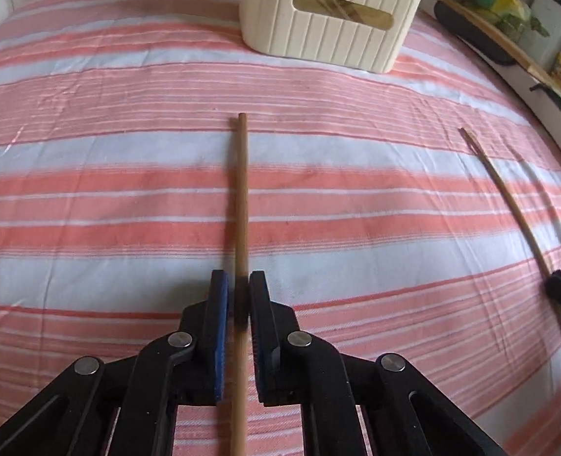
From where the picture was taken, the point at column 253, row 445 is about 9.4 centimeters away.
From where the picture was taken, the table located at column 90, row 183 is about 13.4 centimeters away.
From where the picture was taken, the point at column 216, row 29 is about 24.5 centimeters away.
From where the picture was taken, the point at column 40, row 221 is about 11.5 centimeters away.
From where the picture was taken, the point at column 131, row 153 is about 14.9 centimeters away.
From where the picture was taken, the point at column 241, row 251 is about 13.5 centimeters away.
